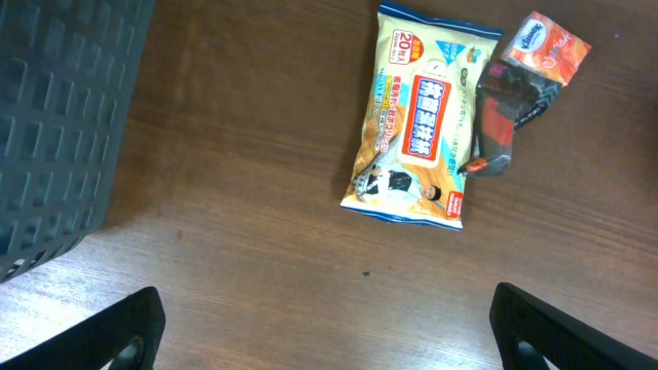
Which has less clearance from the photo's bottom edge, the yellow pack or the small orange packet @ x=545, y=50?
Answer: the yellow pack
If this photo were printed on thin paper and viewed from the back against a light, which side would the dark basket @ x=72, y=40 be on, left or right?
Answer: right
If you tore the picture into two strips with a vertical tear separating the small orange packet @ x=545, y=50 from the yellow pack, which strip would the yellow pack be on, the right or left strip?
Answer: left
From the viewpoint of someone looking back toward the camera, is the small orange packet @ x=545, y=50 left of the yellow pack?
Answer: yes
